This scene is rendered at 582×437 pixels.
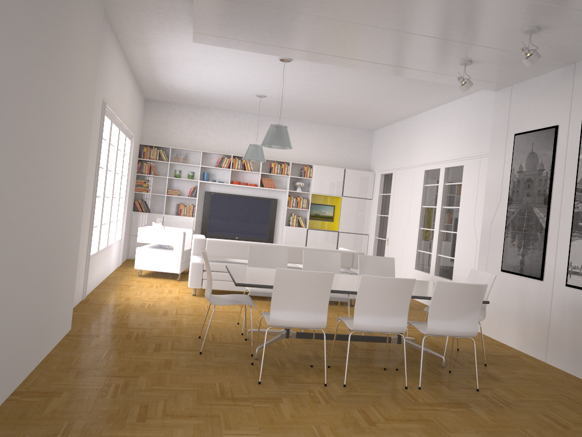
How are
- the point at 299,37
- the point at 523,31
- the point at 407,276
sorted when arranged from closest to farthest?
1. the point at 523,31
2. the point at 299,37
3. the point at 407,276

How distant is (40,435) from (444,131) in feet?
25.0

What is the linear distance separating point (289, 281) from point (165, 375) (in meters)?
1.21

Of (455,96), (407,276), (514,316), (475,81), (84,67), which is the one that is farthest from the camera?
(407,276)

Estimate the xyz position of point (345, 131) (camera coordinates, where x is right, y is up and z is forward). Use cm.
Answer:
(130, 182, 1206)

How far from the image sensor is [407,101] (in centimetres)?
888

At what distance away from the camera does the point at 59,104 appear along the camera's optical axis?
12.3 ft

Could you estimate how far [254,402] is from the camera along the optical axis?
3589 mm

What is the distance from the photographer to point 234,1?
4856 mm

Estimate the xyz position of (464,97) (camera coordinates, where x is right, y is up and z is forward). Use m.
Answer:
(2.81, 1.79, 8.18)

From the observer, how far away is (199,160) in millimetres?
11311

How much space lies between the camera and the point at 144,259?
8509 mm

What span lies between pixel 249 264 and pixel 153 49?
3624 mm

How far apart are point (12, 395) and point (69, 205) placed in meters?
1.66

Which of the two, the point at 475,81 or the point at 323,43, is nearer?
the point at 323,43

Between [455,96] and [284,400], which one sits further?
[455,96]

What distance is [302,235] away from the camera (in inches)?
453

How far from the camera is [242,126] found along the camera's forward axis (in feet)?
38.0

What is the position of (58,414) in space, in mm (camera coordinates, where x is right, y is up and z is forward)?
(-1420, -1259, 3074)

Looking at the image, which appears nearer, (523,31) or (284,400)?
(284,400)

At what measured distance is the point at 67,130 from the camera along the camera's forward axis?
4038 mm

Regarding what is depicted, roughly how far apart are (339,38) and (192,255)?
3645 mm

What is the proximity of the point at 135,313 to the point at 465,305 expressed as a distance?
3.71 metres
